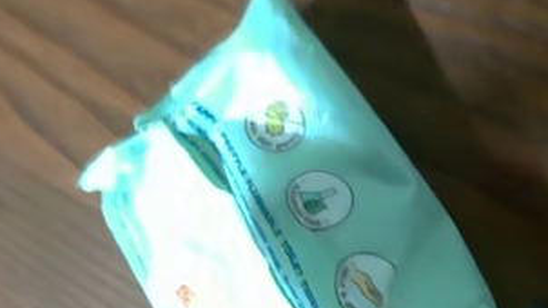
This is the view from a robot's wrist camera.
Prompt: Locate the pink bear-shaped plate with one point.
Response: Not in the image.

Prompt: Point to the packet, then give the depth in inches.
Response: 307,254, 4 inches

